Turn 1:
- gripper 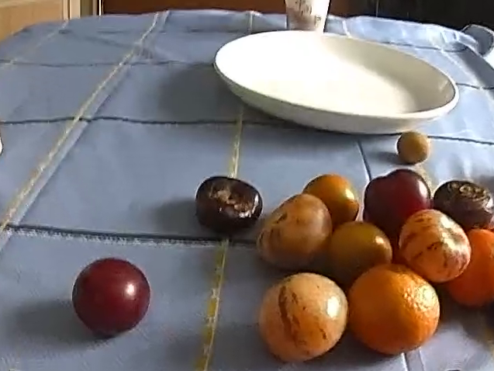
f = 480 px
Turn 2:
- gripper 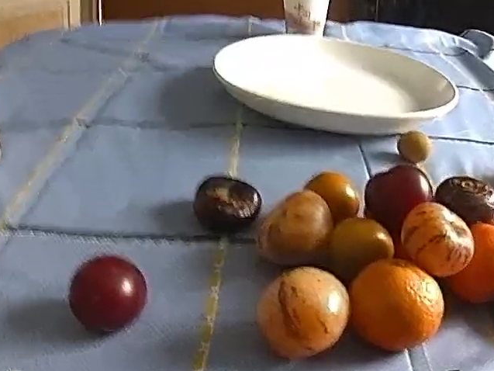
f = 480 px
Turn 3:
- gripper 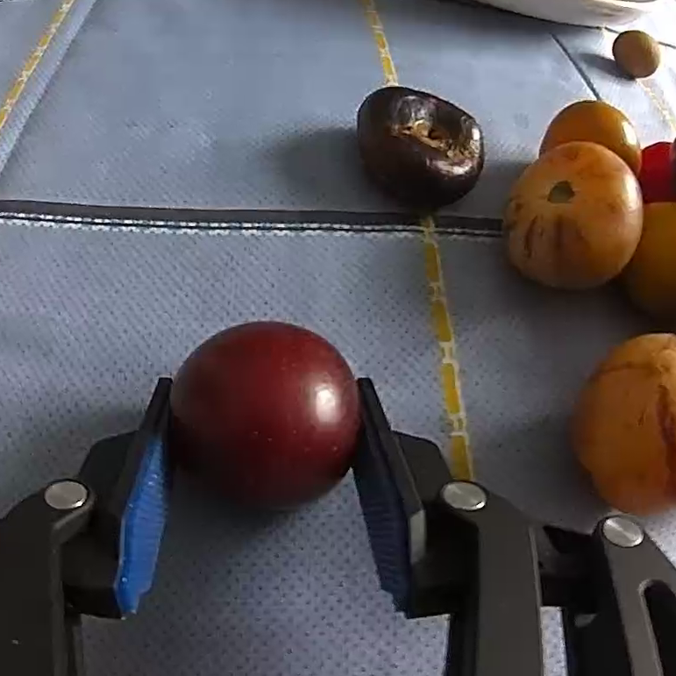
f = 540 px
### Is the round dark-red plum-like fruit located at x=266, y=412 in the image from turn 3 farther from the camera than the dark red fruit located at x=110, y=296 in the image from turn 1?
no

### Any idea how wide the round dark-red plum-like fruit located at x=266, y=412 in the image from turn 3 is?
3.7cm

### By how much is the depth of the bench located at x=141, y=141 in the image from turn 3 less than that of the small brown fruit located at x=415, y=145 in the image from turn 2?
18.6cm

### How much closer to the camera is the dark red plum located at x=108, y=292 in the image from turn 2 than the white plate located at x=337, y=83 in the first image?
28.7cm

